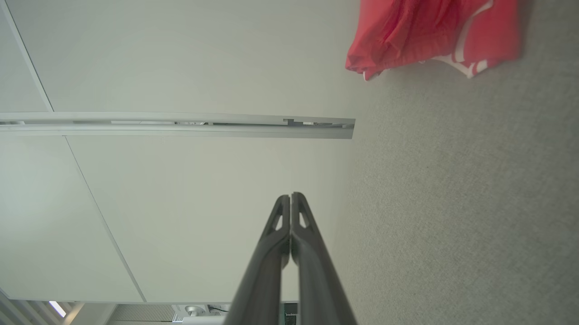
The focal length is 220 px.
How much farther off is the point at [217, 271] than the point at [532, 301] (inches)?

Approx. 38.2 inches.

